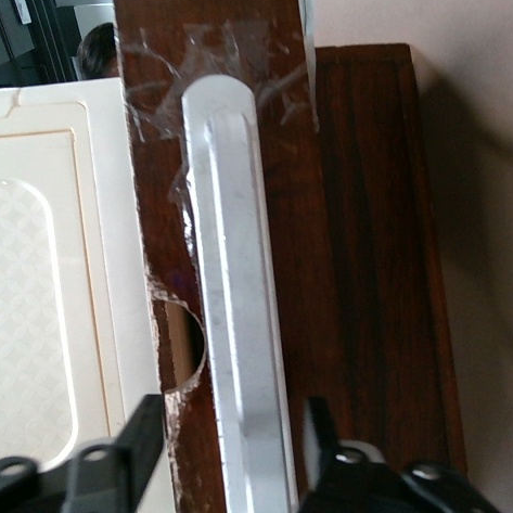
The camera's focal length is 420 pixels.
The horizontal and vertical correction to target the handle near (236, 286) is 0.004 metres to the right and 0.044 metres up.
